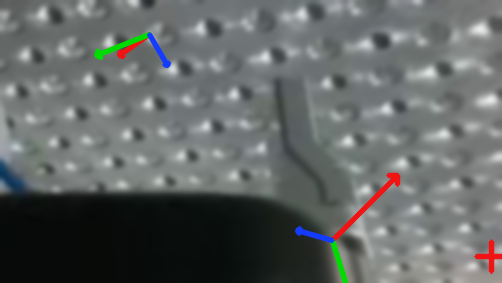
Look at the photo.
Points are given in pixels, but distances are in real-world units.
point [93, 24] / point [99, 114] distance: 1.7 inches
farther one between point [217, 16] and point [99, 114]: Point [99, 114]
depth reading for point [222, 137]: 9.9 inches
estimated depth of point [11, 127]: 10.2 inches
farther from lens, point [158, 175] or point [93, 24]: Point [158, 175]
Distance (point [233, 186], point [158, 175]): 1.0 inches
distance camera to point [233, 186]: 10.8 inches
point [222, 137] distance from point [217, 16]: 2.2 inches
